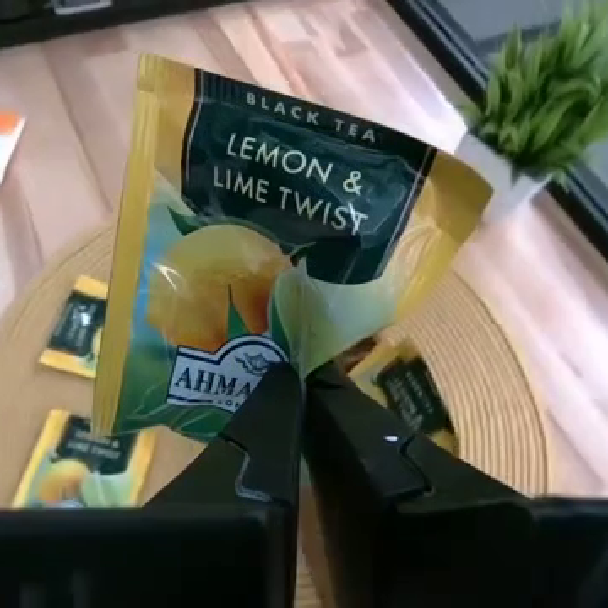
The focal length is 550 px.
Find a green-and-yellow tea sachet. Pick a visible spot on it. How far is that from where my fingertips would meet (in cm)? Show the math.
Where the fingertips would meet: pixel (312, 393), depth ≈ 10.9 cm
Green-and-yellow tea sachet: pixel (301, 213), depth ≈ 10.0 cm
Forward = object depth − fingertip depth = 10.0 − 10.9 = -0.9 cm
Right of the fingertips ≈ -0.3 cm
Down from the fingertips ≈ -3.4 cm
Straight-line distance = √(forward² + right² + down²) = √((-0.9)² + (-0.3)² + (-3.4)²) = 3.5 cm
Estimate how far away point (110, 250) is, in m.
0.39
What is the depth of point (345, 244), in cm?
9.9
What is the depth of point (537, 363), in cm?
39.1
